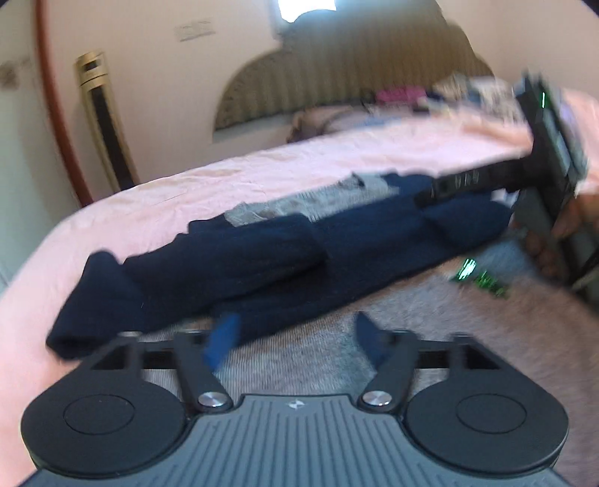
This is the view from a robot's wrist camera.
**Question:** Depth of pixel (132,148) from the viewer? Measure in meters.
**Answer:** It's 1.100 m away.

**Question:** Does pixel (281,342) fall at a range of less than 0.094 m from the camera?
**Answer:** no

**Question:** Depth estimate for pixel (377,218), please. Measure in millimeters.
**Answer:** 255 mm from the camera.

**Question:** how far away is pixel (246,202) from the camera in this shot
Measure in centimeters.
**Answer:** I'd say 36.4 cm.

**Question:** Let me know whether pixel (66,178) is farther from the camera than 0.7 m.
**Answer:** yes

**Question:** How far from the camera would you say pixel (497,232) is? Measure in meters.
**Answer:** The depth is 0.217 m.

